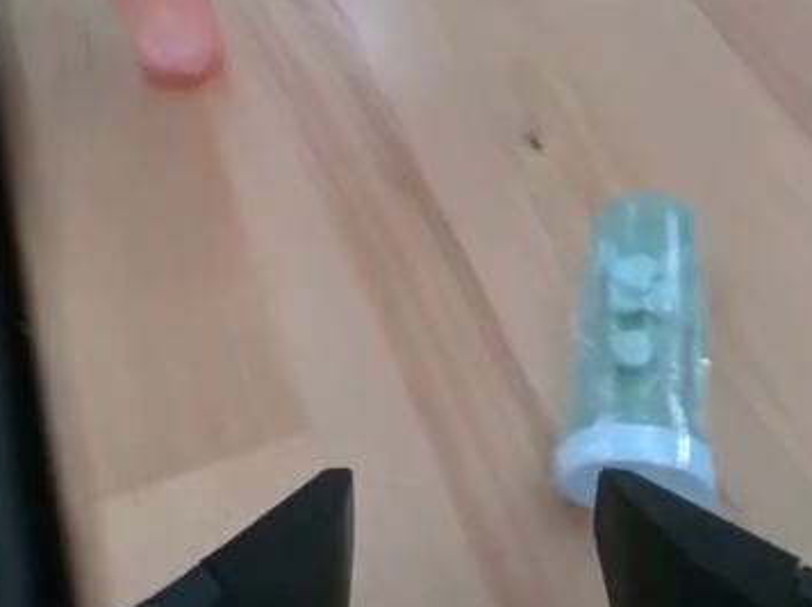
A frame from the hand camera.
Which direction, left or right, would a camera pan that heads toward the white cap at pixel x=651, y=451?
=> right
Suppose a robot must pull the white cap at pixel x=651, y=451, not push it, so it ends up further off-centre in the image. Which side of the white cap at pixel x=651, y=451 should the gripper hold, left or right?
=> right
